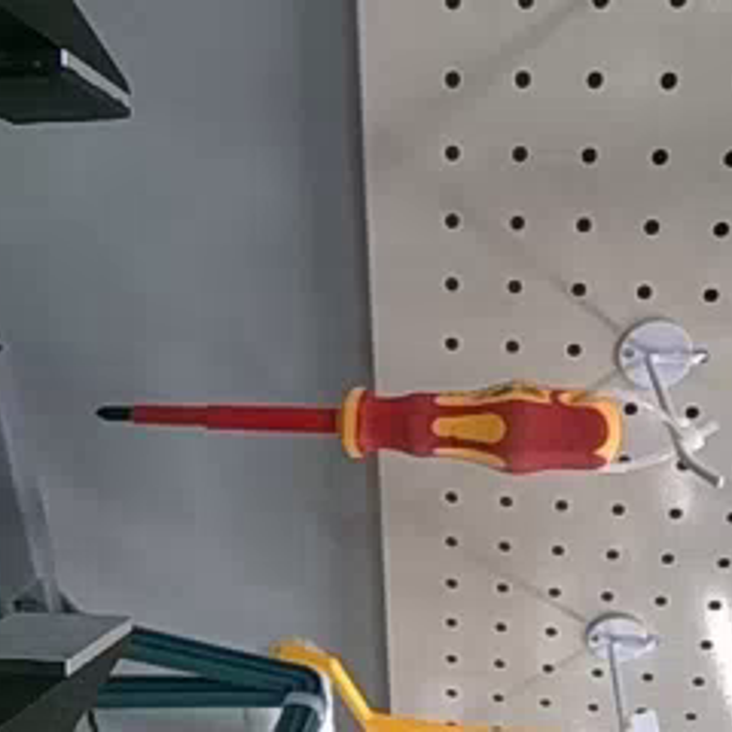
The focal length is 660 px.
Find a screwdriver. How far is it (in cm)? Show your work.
Pixel: (520, 428)
Edge pixels: (205, 428), (620, 428)
Span in the image = 620 - 205 = 415 px
Physical span ≈ 15.5 cm
Distance from the camera = focal length * physical span / span in the image = 660 * 15.5 / 415 = 24.7 cm
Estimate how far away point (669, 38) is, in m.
0.255
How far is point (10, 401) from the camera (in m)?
0.234
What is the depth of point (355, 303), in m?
0.350
